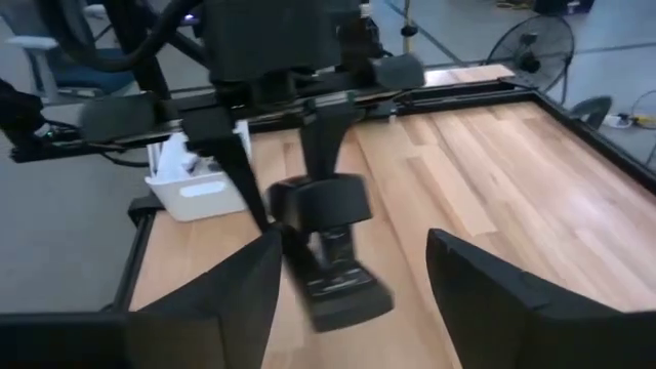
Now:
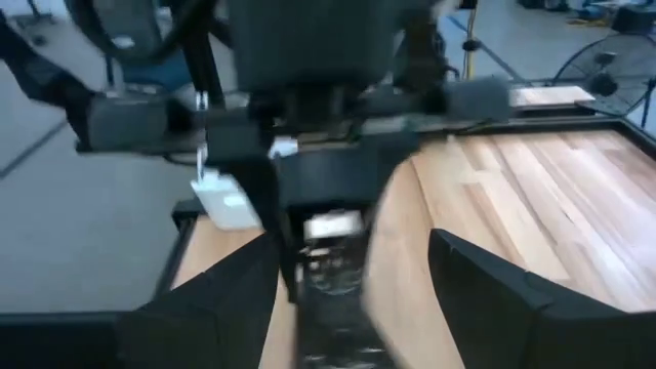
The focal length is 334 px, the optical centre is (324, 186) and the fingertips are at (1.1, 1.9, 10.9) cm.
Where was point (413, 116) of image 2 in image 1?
[350, 91]
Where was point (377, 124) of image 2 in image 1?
[325, 98]
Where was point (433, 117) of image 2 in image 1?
[365, 90]
